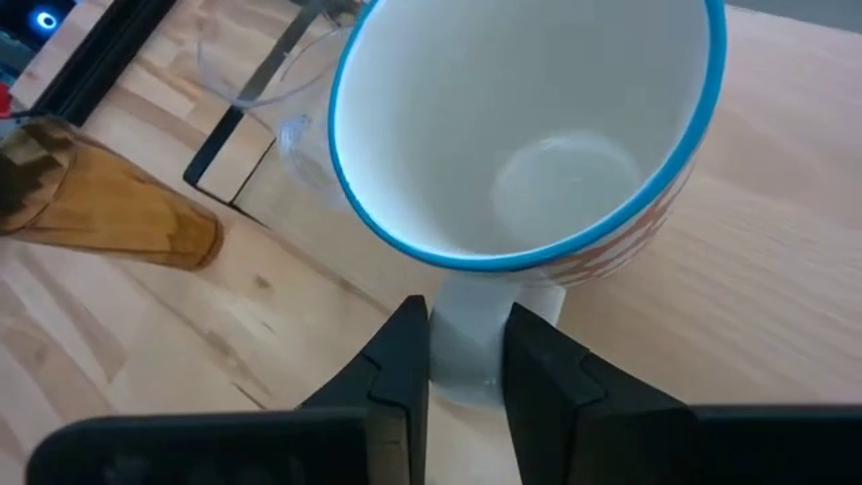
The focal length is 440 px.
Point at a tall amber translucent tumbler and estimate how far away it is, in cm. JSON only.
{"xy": [85, 202], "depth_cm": 29.5}
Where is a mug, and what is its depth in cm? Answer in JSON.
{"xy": [521, 109], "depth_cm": 13.2}
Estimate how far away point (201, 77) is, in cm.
51.3
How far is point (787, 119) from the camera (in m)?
0.177
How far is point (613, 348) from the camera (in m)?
0.171
